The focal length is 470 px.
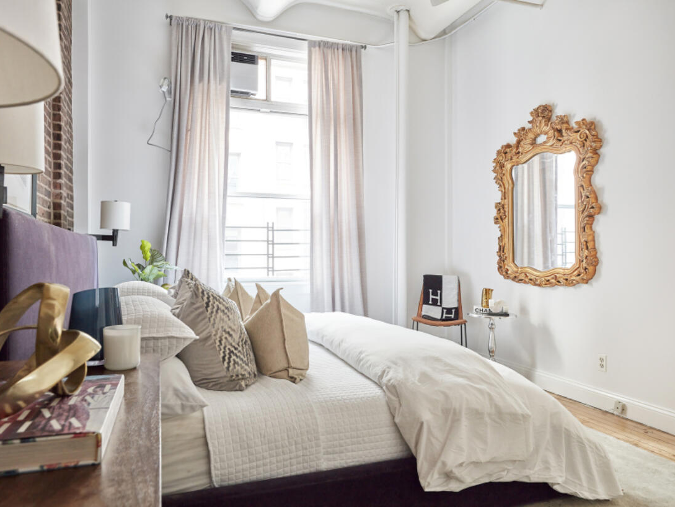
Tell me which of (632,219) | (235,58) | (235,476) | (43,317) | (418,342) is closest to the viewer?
(43,317)

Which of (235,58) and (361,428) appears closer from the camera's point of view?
(361,428)

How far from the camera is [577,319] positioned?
337cm

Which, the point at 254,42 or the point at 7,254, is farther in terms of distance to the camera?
the point at 254,42

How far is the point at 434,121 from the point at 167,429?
4189mm

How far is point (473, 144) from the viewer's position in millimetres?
4510

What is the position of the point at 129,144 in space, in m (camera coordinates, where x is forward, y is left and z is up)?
(3.91, 1.73, 0.91)

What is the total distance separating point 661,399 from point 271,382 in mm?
2435

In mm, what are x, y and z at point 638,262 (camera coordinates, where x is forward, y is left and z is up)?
(2952, -1854, -57)

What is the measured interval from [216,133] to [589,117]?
9.52 feet

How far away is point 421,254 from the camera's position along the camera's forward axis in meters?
4.78

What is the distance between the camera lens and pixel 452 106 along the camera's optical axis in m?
4.82

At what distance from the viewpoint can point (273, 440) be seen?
1.45 metres

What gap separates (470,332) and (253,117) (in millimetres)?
2917

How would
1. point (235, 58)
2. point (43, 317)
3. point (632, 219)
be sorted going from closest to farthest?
point (43, 317) < point (632, 219) < point (235, 58)

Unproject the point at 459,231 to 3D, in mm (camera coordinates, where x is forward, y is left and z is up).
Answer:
(4712, -1210, 222)

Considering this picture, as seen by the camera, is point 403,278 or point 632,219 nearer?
point 632,219

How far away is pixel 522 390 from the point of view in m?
1.74

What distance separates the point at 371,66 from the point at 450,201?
1556 millimetres

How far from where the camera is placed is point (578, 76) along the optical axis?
339 cm

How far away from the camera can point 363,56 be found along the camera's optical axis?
4.66 m

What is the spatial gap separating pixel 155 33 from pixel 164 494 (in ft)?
12.5

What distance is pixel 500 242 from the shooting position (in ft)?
13.4
